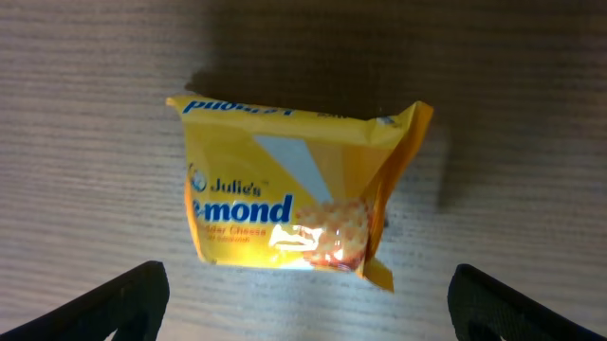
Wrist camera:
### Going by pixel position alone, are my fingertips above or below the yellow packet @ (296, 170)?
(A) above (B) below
B

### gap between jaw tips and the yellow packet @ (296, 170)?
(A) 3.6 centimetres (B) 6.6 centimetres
A

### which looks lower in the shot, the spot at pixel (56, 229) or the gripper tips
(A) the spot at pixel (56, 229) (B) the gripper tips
B

